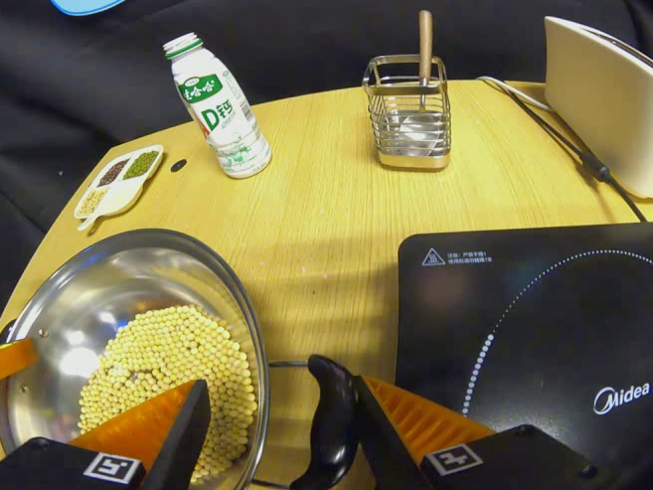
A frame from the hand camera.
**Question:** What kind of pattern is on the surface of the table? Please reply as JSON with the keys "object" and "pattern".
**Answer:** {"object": "table", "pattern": "wood grain"}

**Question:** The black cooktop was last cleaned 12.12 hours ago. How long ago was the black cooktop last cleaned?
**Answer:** The black cooktop was last cleaned 12.12 hours ago.

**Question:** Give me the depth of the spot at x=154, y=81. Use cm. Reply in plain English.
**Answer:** The camera sees the spot at x=154, y=81 at a depth of 49.0 centimetres.

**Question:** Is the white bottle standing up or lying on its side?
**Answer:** Standing upright

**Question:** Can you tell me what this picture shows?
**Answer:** A gripper with orange fingers reaches over a wooden table holding a metal pan of yellow beans, a white bottle, a wire basket, a divided dish and a black Midea cooktop.

